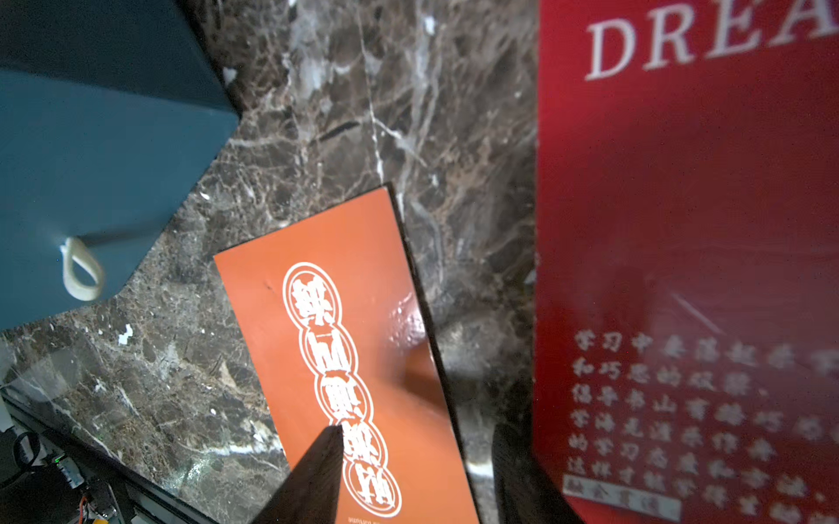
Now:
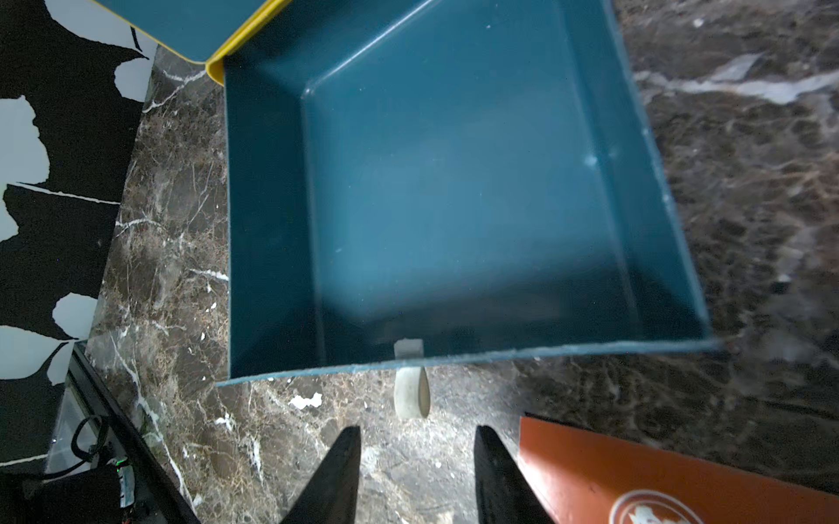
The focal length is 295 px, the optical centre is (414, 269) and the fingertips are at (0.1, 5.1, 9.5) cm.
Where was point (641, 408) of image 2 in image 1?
[268, 199]
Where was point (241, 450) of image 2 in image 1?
[118, 401]
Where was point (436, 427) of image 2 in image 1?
[189, 301]
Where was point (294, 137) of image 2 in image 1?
out of view
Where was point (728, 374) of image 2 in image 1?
[296, 128]
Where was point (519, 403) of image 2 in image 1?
[215, 246]
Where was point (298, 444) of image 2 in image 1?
[139, 373]
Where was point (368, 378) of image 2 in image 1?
[142, 290]
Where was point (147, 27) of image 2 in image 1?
out of view
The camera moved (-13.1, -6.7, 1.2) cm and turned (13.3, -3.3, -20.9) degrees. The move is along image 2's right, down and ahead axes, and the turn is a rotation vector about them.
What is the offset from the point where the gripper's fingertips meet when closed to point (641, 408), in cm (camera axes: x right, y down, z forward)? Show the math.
Match in image 1: (268, 199)
Lens distortion: small
Without the rotation = (268, 199) rotated by (-13.3, 3.3, 20.9) degrees = (314, 227)
Disparity in x = 314 − 641 = -327 px
Pixels from centre = 314 − 414 = -100 px
Depth = (focal length × move right − pixels from centre × move ahead) ÷ disparity = (295 × (-13.1) − (-100) × 1.2) ÷ (-327) = (-3864.5 − (-120)) ÷ (-327) = -3744.5 ÷ (-327) = 11.5 cm
Right of the camera ≈ 8.9 cm
Down from the camera ≈ 5.1 cm
From the fingertips = (right, down, depth) − fingertips = (8.9, 5.1, 11.5) − (0.1, 5.1, 9.5) = (8.8, 0.0, 2.0) cm
Between the fingers? no
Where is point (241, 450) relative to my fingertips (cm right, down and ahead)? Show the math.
Match in image 1: (118, 401)
Lens distortion: small
Without the rotation = (118, 401) rotated by (-13.3, 3.3, 20.9) degrees = (86, 358)
Disparity in x = 86 − 241 = -155 px
Pixels from centre = 86 − 414 = -328 px
Depth = (focal length × move right − pixels from centre × move ahead) ÷ disparity = (295 × (-13.1) − (-328) × 1.2) ÷ (-155) = (-3864.5 − (-393.6)) ÷ (-155) = -3470.9 ÷ (-155) = 22.4 cm
Right of the camera ≈ -13.1 cm
Down from the camera ≈ 12.9 cm
From the fingertips = (right, down, depth) − fingertips = (-13.1, 12.9, 22.4) − (0.1, 5.1, 9.5) = (-13.2, 7.8, 12.9) cm
Between the fingers? no
